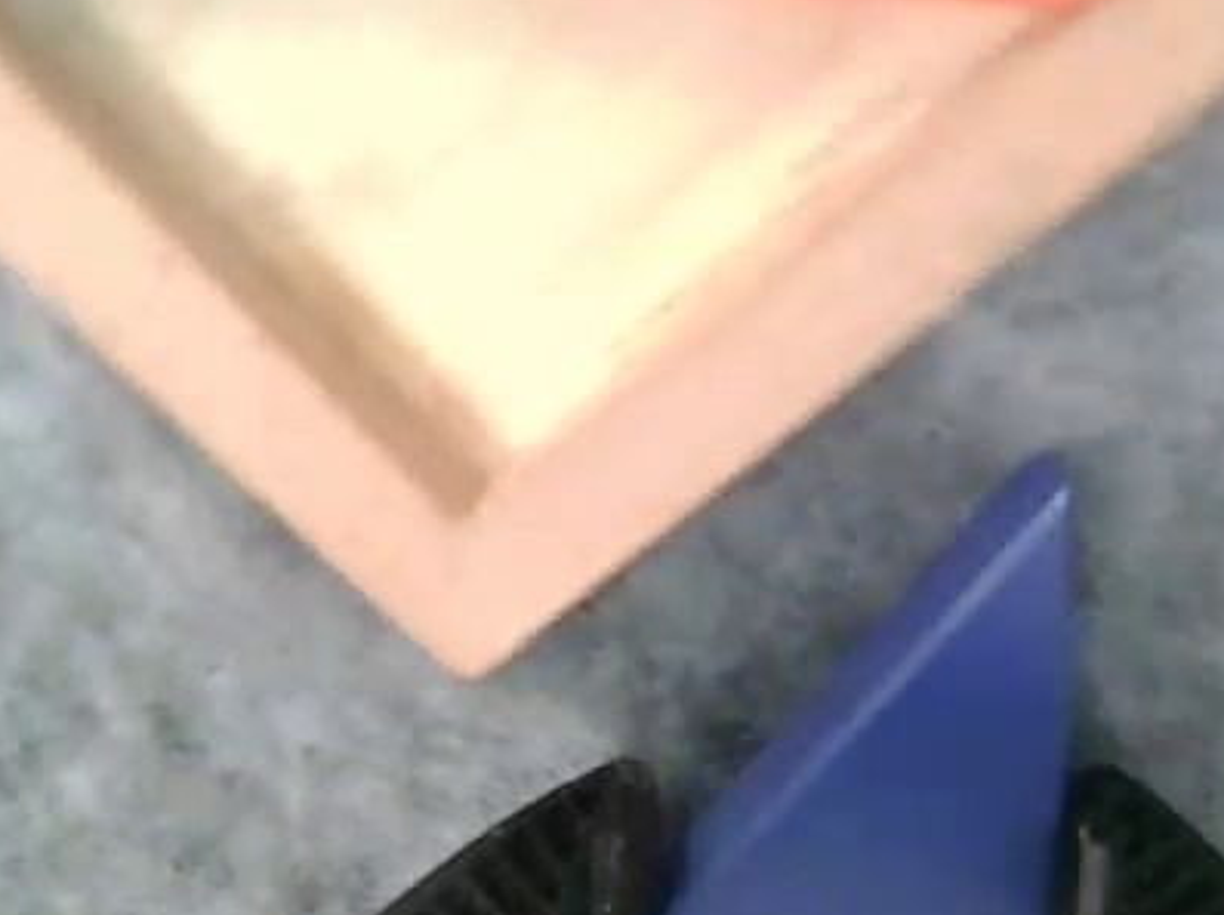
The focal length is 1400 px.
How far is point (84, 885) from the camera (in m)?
0.130
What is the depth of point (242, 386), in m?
0.101
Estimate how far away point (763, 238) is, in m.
0.101
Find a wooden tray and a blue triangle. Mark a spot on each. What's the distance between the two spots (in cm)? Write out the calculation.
Wooden tray: pixel (482, 251), depth ≈ 10.1 cm
Blue triangle: pixel (870, 870), depth ≈ 11.6 cm
Difference across the image ≈ 5.6 cm
Depth difference = 11.6 − 10.1 = 1.5 cm
Distance = √(difference across the image² + depth difference²) = √(5.6² + 1.5²) = 5.8 cm
